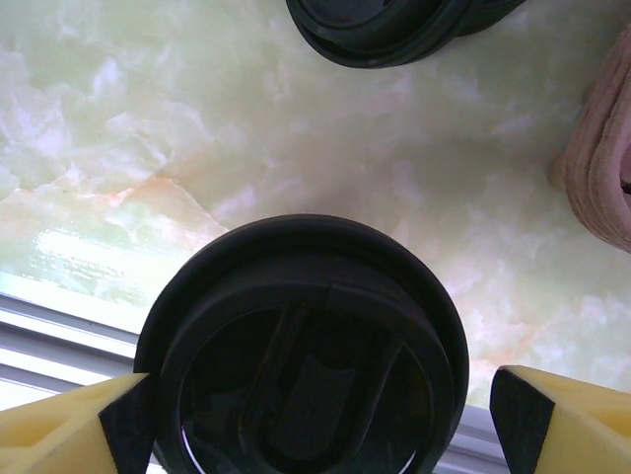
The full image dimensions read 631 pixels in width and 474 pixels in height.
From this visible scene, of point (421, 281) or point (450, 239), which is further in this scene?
point (450, 239)

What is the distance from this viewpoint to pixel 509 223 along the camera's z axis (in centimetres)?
21.2

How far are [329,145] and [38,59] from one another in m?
0.146

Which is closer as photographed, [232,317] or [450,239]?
[232,317]

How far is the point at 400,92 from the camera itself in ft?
0.645

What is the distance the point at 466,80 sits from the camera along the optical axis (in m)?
0.198

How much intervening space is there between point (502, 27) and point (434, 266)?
0.420ft

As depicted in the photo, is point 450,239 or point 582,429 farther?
point 450,239

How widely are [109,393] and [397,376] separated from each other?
6.3 centimetres

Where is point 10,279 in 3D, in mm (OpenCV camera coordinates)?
(-162, 22, 200)

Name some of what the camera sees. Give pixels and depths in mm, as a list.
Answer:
- tabletop (197,148): 195 mm

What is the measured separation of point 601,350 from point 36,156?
0.333 m

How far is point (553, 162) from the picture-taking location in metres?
0.208

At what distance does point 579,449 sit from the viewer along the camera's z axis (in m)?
0.063

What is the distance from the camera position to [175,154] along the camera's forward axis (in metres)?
0.195

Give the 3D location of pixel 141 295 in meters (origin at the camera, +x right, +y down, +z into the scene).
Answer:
(-0.095, 0.031, 0.206)

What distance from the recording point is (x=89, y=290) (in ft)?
0.668

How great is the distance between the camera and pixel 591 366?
0.759ft
